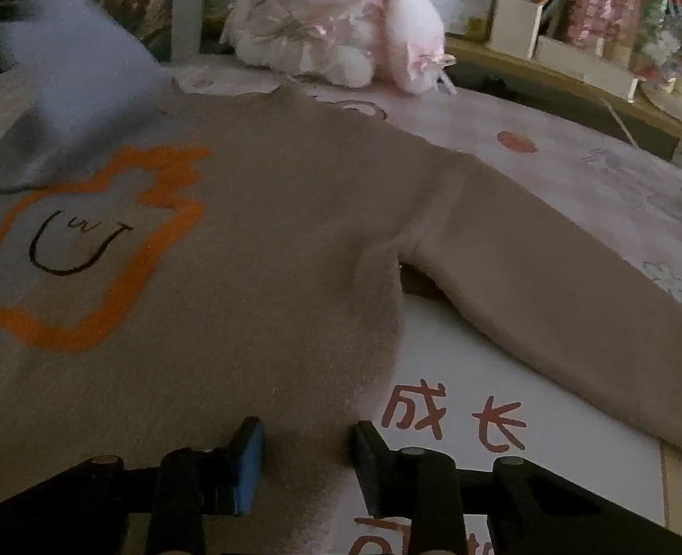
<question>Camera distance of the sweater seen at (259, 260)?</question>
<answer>~21.9 centimeters</answer>
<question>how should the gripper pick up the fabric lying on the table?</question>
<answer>pinch a fold gently and lift slowly</answer>
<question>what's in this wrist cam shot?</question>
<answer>A long-sleeved brownish top with an orange-outlined design lies spread out on a table with a pink and white cover, with black gripper jaws in front and a fluffy pink and white plush item behind.</answer>
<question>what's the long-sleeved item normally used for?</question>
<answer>wearing on the upper body for warmth</answer>
